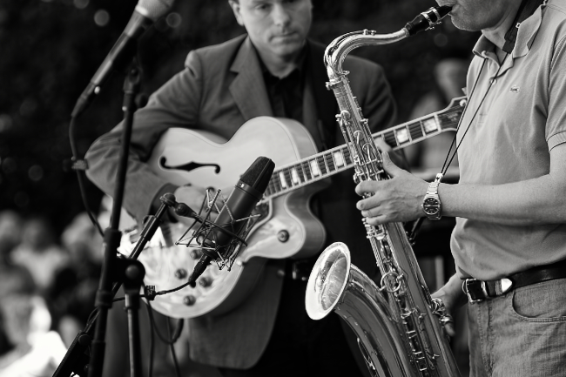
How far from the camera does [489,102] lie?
3184 mm

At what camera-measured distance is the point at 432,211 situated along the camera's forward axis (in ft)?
10.1

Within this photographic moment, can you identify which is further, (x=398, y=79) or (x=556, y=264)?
(x=398, y=79)

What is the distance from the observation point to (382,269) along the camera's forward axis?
359 centimetres

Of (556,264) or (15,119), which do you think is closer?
(556,264)

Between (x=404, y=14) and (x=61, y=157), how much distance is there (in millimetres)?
7200

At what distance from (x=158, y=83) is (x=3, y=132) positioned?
564 cm

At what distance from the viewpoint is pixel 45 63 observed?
13.5 meters

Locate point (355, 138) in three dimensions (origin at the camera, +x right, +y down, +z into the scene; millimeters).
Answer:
(228, -159, 3598)

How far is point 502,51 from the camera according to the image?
10.5ft

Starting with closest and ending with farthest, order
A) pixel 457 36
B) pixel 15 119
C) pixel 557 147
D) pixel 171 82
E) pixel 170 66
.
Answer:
pixel 557 147 → pixel 171 82 → pixel 457 36 → pixel 170 66 → pixel 15 119

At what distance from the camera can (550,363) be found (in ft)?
9.84

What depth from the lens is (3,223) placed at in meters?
13.5

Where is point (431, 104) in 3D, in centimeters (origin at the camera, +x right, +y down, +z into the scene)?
(115, -66, 892)

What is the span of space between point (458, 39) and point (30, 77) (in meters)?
6.34

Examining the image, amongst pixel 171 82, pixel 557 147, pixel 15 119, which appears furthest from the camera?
pixel 15 119

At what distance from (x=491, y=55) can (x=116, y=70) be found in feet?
3.55

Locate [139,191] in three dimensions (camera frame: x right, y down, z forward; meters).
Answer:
(-0.51, 0.01, 4.07)

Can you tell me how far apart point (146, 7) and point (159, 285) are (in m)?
1.32

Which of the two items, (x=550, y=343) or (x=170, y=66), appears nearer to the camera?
(x=550, y=343)

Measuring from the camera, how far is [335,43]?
147 inches

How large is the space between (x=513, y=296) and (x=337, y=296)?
1.89 ft

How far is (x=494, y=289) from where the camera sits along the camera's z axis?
10.3 ft
